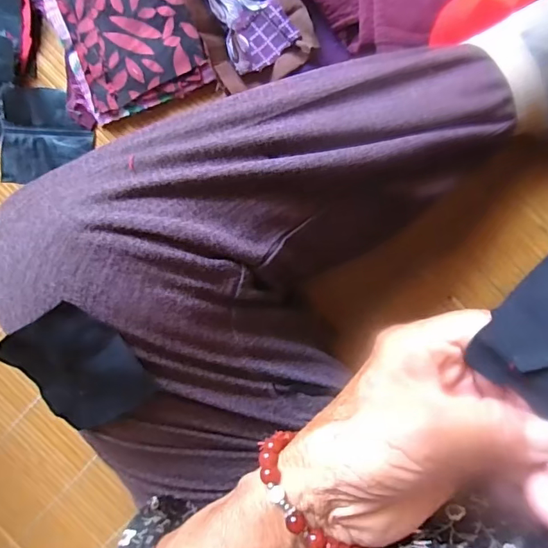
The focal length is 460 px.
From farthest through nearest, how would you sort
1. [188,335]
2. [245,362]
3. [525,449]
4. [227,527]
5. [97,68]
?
[97,68]
[245,362]
[188,335]
[227,527]
[525,449]

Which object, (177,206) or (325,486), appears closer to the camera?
(325,486)

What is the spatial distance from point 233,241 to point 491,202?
0.700 ft

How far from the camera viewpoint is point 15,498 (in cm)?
43.7

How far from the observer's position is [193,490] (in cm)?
27.9

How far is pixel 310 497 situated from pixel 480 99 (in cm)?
22.9

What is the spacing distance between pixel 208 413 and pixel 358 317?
0.501ft

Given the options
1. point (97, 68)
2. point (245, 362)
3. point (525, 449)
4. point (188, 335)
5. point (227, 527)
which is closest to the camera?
point (525, 449)

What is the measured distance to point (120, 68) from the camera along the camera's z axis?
1.065 feet

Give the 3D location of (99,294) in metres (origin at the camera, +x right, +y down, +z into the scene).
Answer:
(-0.078, 0.009, 0.209)

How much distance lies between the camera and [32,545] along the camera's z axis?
17.12 inches

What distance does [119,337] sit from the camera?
0.217 meters

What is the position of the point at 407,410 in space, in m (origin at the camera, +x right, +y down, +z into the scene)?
(0.053, 0.053, 0.185)

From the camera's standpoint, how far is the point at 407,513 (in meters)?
0.196

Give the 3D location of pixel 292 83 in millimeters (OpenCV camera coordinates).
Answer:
(11, -112, 264)

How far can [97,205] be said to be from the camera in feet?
0.681

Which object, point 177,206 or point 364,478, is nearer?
point 364,478

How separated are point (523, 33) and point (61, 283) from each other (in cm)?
28.7

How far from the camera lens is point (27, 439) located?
42.6 cm

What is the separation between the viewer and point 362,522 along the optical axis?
0.194m

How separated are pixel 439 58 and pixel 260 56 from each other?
0.127m

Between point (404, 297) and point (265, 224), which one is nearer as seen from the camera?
point (265, 224)

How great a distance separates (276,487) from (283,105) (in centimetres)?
18.5
